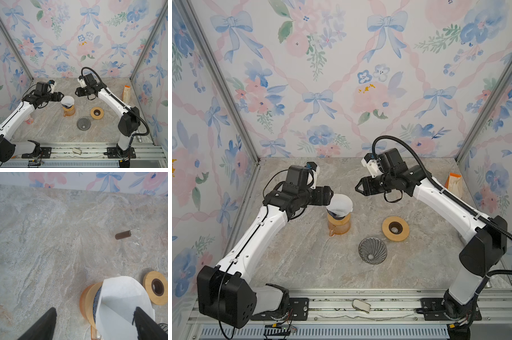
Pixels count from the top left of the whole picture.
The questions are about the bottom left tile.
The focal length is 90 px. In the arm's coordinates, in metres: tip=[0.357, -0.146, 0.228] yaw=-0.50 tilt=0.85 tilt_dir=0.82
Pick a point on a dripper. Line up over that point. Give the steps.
Dripper: pixel (89, 303)
Spot straight below the gripper: (75, 300)
Gap right in the image ≈ 0.021 m
Gap up in the image ≈ 0.000 m
Image right, in the arm's axes = (cos(yaw), sin(yaw)) = (cos(-0.50), sin(-0.50)) = (0.878, -0.479)
Image up, in the arm's axes = (-sin(yaw), cos(yaw)) = (0.479, 0.878)
Move = gap right × image right + gap up × image up = 0.021 × (0.878, -0.479) + 0.000 × (0.479, 0.878) = (0.018, -0.010) m
Goal = tip + move = (0.357, -0.146) + (0.018, -0.010) = (0.375, -0.156) m
Length of the move = √(0.018² + (-0.010)²) = 0.021 m
Already lined up (within 0.02 m)? 0.021 ≥ 0.02, so no
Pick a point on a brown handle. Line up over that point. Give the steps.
Brown handle: pixel (123, 236)
Spot straight below the gripper: (75, 300)
Gap right in the image ≈ 0.151 m
Gap up in the image ≈ 0.201 m
Image right, in the arm's axes = (cos(yaw), sin(yaw)) = (cos(-0.50), sin(-0.50)) = (0.878, -0.479)
Image up, in the arm's axes = (-sin(yaw), cos(yaw)) = (0.479, 0.878)
Move = gap right × image right + gap up × image up = 0.151 × (0.878, -0.479) + 0.201 × (0.479, 0.878) = (0.229, 0.104) m
Goal = tip + move = (0.357, -0.146) + (0.229, 0.104) = (0.586, -0.042) m
Length of the move = √(0.229² + 0.104²) = 0.252 m
Already lined up (within 0.02 m)? 0.252 ≥ 0.02, so no
